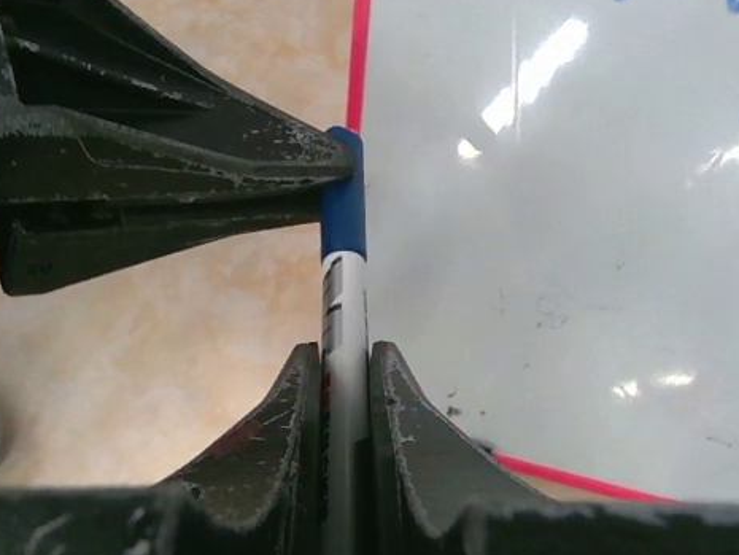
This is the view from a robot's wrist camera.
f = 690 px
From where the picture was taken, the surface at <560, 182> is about 23.0 centimetres away.
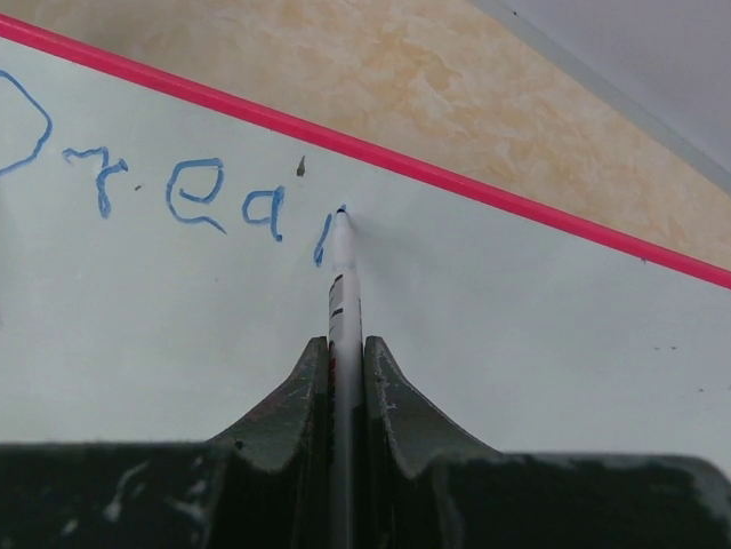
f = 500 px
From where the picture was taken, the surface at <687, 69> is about 42.4 centimetres away.
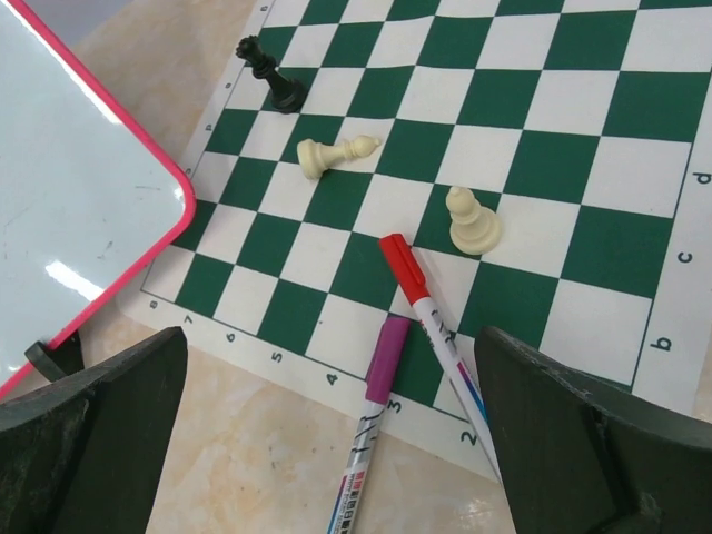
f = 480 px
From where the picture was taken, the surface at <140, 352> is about 11.1 centimetres away.
